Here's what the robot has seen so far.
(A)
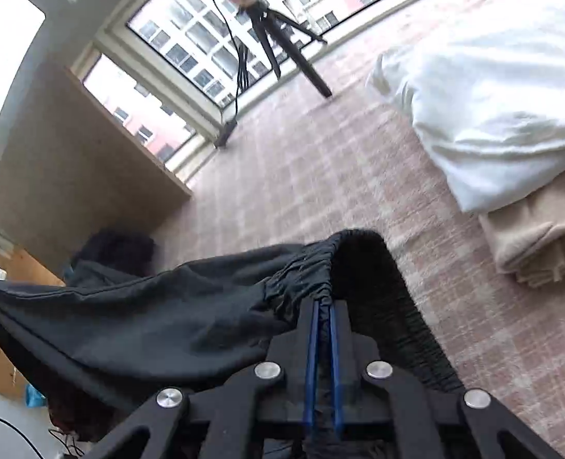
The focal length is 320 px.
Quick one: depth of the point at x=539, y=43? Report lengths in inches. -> 5.5
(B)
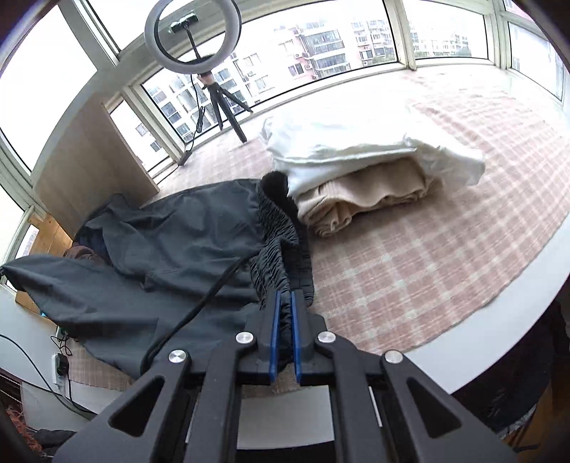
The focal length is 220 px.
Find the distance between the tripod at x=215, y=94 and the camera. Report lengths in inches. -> 16.4
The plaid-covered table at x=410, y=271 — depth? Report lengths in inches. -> 7.6
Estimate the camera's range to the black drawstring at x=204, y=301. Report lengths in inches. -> 9.8
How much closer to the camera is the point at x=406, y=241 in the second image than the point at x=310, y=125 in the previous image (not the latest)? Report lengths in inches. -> 6.7
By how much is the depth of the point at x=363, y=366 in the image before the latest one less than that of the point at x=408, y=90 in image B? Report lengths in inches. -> 11.2
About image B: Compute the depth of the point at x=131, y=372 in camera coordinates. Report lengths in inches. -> 7.6
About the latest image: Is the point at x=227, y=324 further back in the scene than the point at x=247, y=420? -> Yes
